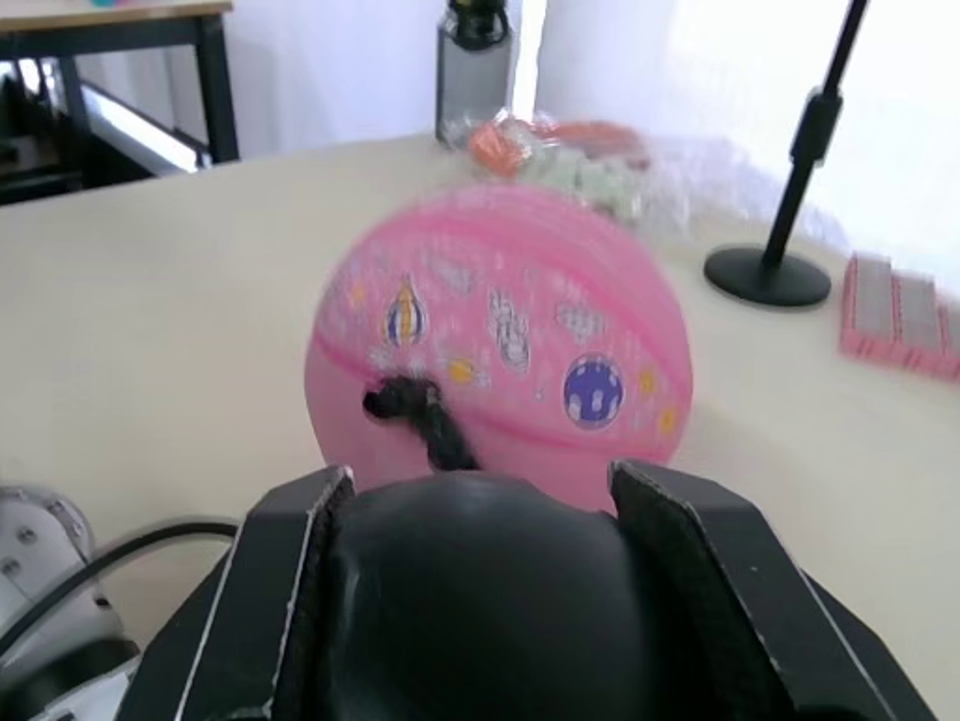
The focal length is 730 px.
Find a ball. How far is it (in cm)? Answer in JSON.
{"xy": [505, 294], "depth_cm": 26.8}
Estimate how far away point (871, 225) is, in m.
0.689
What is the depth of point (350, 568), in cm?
7.0
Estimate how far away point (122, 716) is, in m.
0.058
